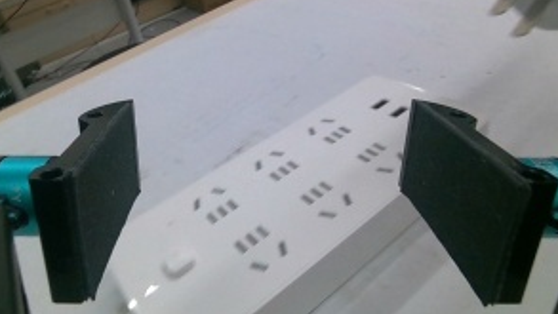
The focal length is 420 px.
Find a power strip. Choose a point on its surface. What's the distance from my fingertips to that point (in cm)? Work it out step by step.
Where the fingertips would meet: pixel (269, 151), depth ≈ 11.4 cm
Power strip: pixel (239, 254), depth ≈ 18.8 cm
Ahead = object depth - fingertip depth = 18.8 - 11.4 = 7.4 cm
Right of the fingertips ≈ -0.8 cm
Down from the fingertips ≈ 5.2 cm
Straight-line distance = √(ahead² + right² + down²) = √(7.4² + (-0.8)² + 5.2²) = 9.1 cm
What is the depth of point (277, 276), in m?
0.17
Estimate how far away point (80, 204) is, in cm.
7.4
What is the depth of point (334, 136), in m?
0.24
